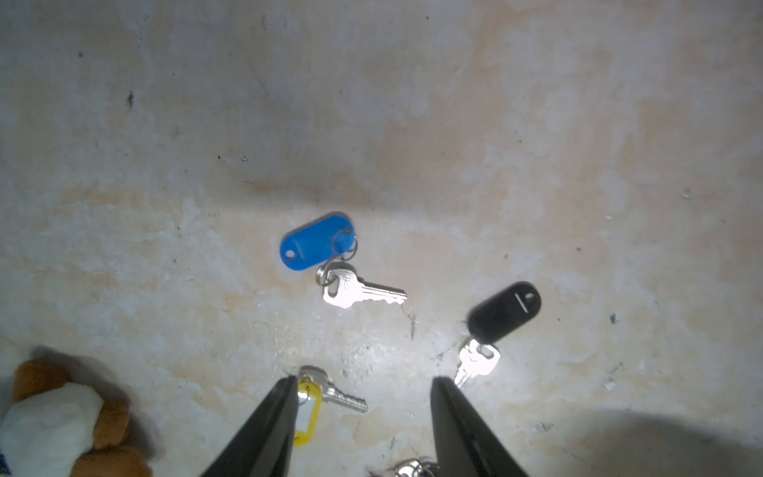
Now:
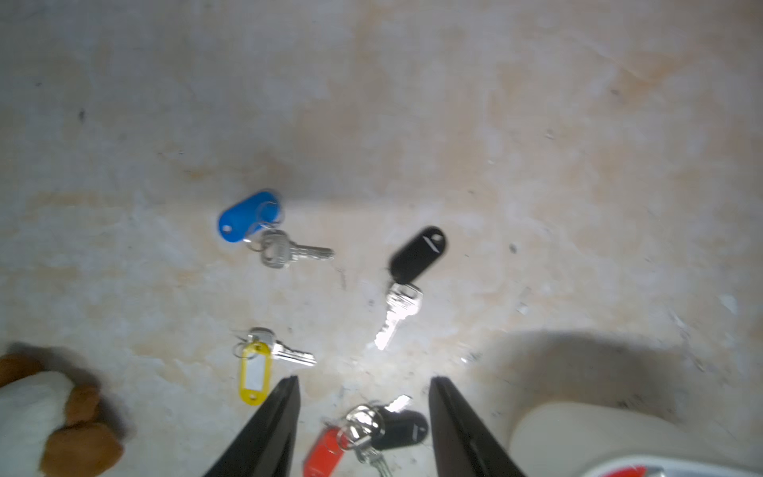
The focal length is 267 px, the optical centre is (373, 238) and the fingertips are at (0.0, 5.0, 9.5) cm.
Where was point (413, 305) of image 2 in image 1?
[488, 365]
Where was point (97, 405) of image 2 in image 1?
[127, 426]
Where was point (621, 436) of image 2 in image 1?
out of view
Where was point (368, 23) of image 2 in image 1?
[494, 29]
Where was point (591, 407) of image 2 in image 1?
out of view
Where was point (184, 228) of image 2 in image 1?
[239, 247]
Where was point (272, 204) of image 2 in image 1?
[347, 234]
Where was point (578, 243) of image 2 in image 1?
[690, 323]
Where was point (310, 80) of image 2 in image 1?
[409, 91]
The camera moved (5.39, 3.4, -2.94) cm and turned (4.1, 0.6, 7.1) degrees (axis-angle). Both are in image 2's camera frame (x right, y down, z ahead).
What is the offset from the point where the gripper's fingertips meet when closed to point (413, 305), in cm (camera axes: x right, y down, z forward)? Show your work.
Match in image 1: (488, 365)
Lens distortion: small
Without the rotation = (488, 365) rotated by (-4.1, -0.6, -7.1) degrees = (505, 373)
Shift in x = 505 - 413 = 92 px
Pixels from centre = 505 - 373 = 132 px
Depth = (focal length × move right - pixels from centre × move ahead) / shift = (267 × 5.39 - 132 × (-2.94)) / 92 = (1439.13 - (-388.08)) / 92 = 1827.21 / 92 = 19.9 cm
Right of the camera ≈ 3.0 cm
Down from the camera ≈ 4.7 cm
Offset = (right, down, depth) - fingertips = (3.0, 4.7, 19.9) - (0.0, 5.0, 9.5) = (3.0, -0.3, 10.4) cm
Would the fingertips close on that exact spot? no
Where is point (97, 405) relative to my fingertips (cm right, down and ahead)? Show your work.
Match in image 1: (127, 426)
Lens distortion: small
Without the rotation = (127, 426) rotated by (-4.1, -0.6, -7.1) degrees = (135, 490)
Shift in y = 490 - 405 = 85 px
Pixels from centre = 490 - 238 = 252 px
Depth = (focal length × move down - pixels from centre × move ahead) / shift = (267 × 3.4 - 252 × (-2.94)) / 85 = (907.8 - (-740.88)) / 85 = 1648.68 / 85 = 19.4 cm
Right of the camera ≈ -20.1 cm
Down from the camera ≈ 11.4 cm
Offset = (right, down, depth) - fingertips = (-20.1, 11.4, 19.4) - (0.0, 5.0, 9.5) = (-20.1, 6.4, 9.9) cm
Would the fingertips close on that exact spot? no
